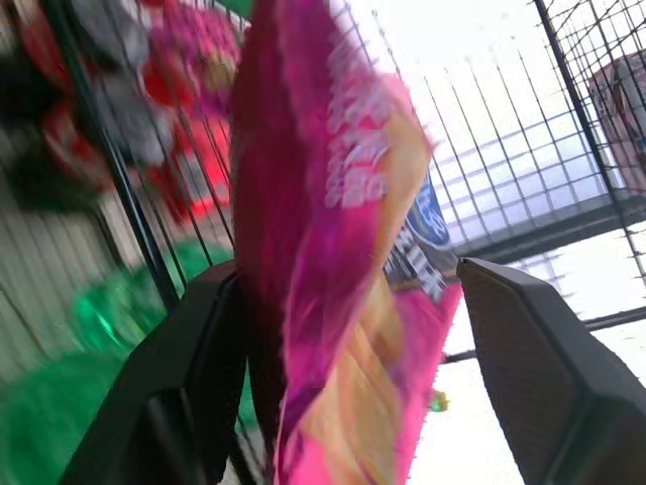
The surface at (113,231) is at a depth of 35.1 cm.
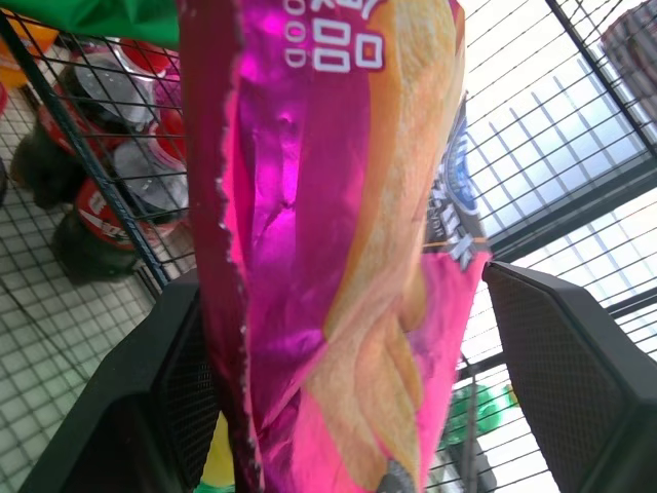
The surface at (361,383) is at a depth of 8.2 cm.
